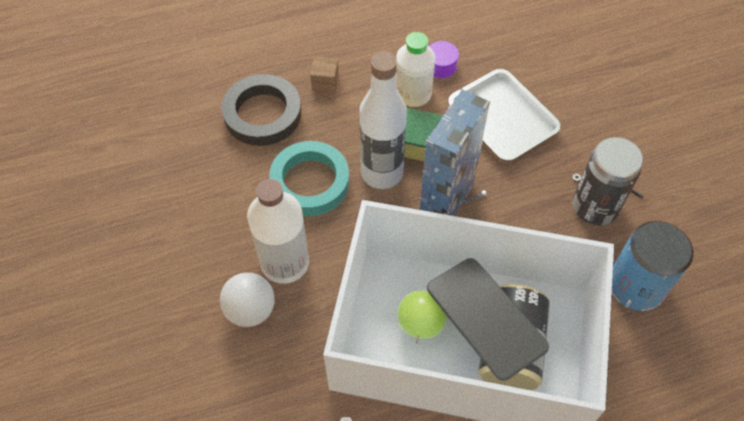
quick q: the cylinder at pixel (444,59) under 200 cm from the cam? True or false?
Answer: True.
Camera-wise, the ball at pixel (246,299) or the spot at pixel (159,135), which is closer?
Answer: The ball at pixel (246,299).
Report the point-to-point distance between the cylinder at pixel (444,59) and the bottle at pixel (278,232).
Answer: Roughly 43.0 cm.
